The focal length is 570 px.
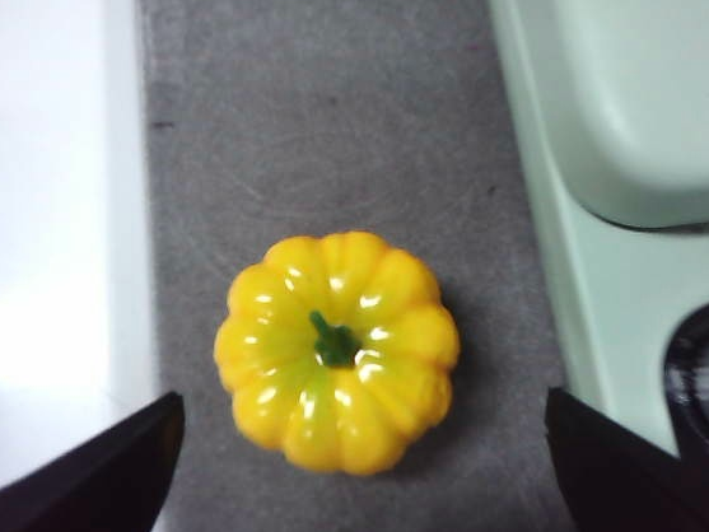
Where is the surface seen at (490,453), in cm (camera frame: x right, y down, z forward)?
(5.1, 7.0, 21.3)

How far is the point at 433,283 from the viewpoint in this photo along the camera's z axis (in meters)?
0.186

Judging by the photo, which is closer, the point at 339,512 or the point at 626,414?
the point at 626,414

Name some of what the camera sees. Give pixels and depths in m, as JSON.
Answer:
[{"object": "pumpkin", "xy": [336, 351], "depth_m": 0.167}]

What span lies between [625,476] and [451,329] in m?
0.093

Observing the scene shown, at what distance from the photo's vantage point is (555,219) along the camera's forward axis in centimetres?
18.4

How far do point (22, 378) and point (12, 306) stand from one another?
2.9 centimetres

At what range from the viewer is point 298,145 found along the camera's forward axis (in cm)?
24.4

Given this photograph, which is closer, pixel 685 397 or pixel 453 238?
pixel 685 397

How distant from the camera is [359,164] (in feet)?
0.795

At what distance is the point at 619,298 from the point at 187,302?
156 mm

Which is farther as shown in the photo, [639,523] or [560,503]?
[560,503]

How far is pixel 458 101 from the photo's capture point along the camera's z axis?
25.0 centimetres

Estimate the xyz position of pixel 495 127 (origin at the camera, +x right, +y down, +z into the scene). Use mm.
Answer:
(61, -60, 247)

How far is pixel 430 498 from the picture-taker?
8.25 inches

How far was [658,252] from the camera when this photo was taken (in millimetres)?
175

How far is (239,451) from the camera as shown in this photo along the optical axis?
214mm
